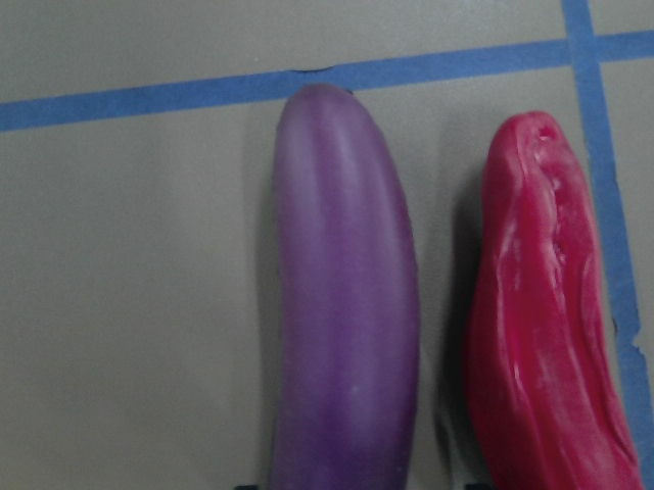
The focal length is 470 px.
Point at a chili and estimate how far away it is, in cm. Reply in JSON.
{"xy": [541, 327], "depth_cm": 13.1}
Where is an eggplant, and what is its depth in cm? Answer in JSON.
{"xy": [342, 306], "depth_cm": 12.5}
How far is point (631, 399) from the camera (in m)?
0.16
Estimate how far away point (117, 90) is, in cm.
16.5
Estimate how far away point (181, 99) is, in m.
0.17
